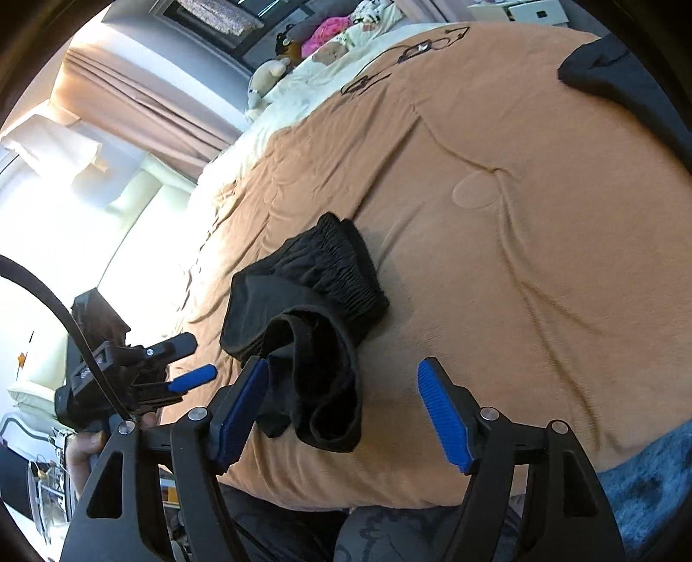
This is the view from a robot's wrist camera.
> distance from camera to the surface at 304,90? I need it in cm. Answer in a sentence.
The surface at 304,90 sits about 107 cm away.
> depth of the surface at 489,458
I need it in cm. Tell me briefly.
Maybe 5 cm.
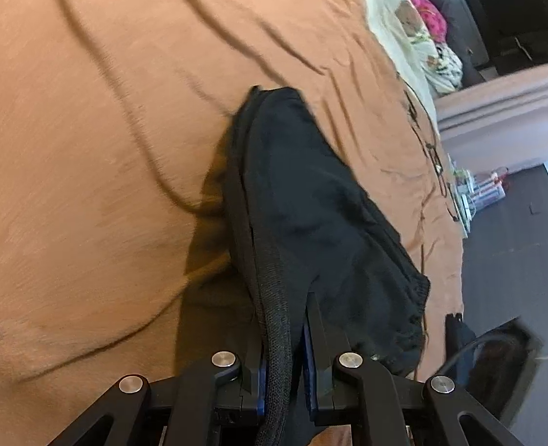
> distance from camera to the surface at 141,347? I need it in cm. Answer in a sentence.
The surface at 141,347 sits about 14 cm away.
> depth of the surface at 87,264
I need it in cm. Tell me briefly.
Maybe 13 cm.
